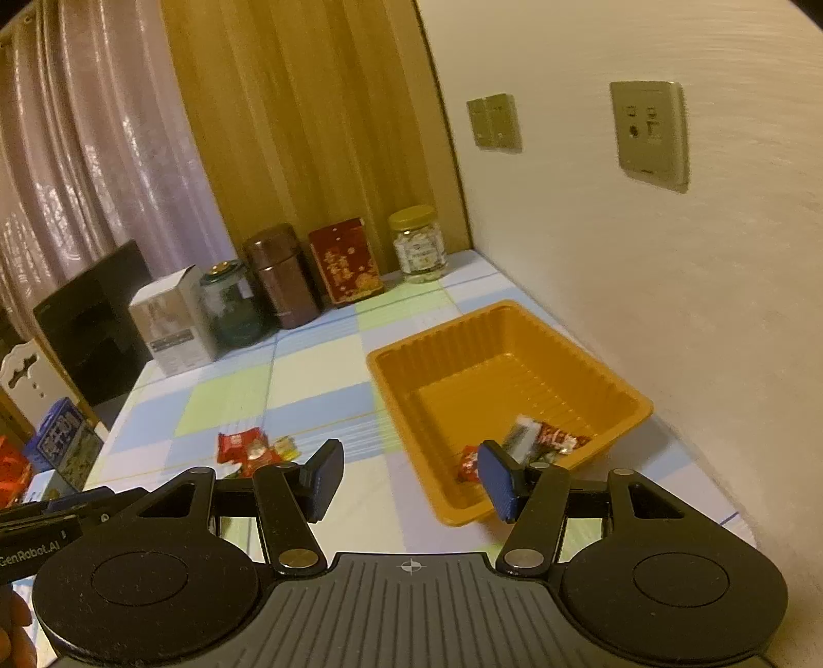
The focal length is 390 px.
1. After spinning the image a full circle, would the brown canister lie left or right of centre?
left
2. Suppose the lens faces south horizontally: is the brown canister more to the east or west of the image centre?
east
